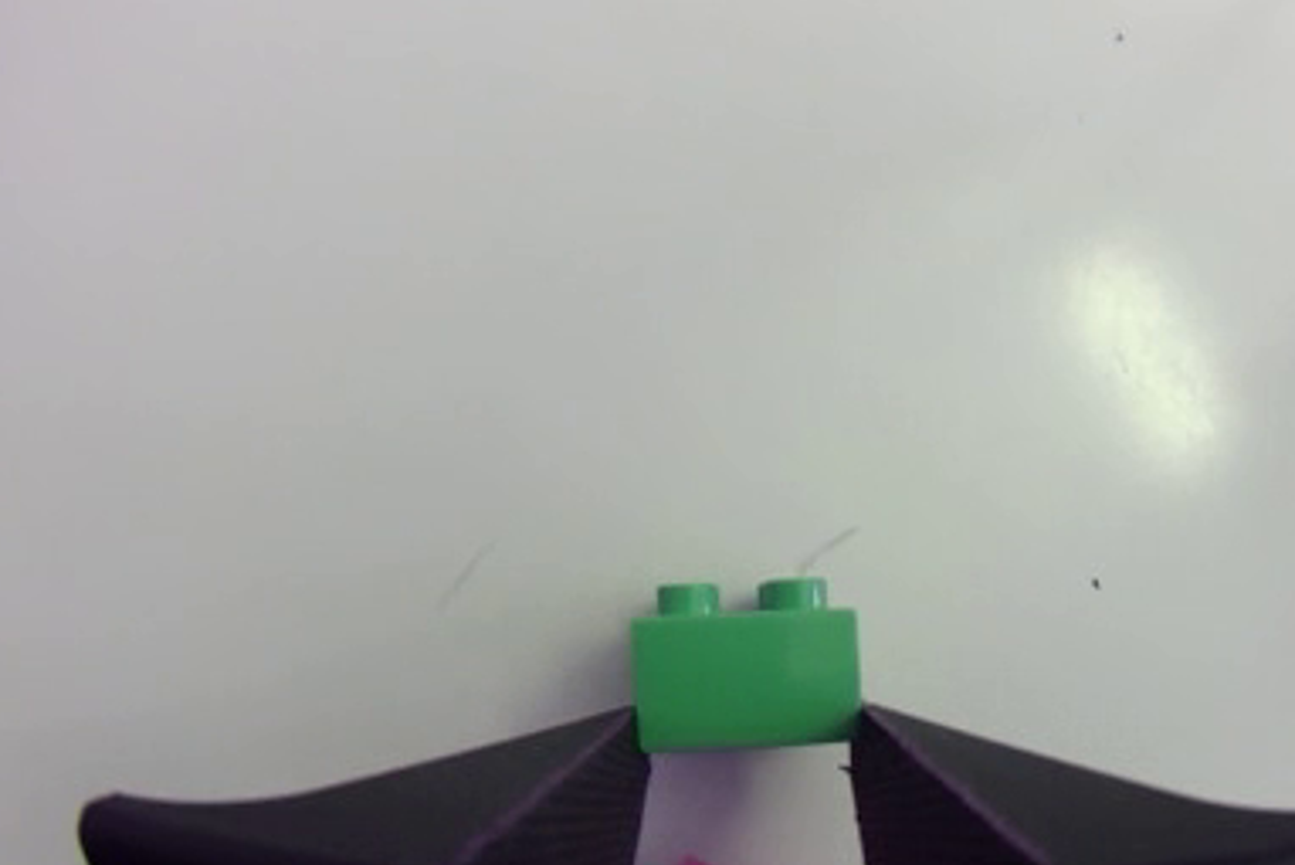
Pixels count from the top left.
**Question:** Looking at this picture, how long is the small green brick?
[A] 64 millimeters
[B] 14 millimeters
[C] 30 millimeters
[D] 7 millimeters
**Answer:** C

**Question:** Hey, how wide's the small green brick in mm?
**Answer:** 18 millimeters.

